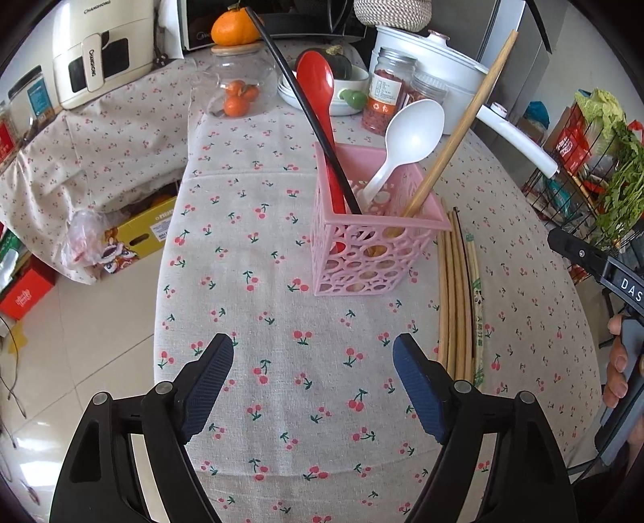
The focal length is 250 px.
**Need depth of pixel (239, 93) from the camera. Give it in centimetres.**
I'd estimate 33.4 cm.

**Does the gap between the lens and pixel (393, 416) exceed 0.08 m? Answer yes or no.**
yes

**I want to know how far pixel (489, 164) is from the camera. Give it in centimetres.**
The camera is 37.7 cm from pixel (489, 164).

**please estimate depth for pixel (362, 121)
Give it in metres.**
Close to 0.355 m.

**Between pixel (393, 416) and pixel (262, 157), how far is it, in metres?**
0.312 m

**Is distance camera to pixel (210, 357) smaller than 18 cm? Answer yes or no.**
yes

